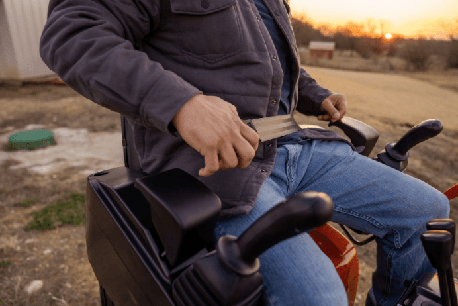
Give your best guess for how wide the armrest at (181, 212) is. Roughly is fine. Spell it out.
Ten centimetres.
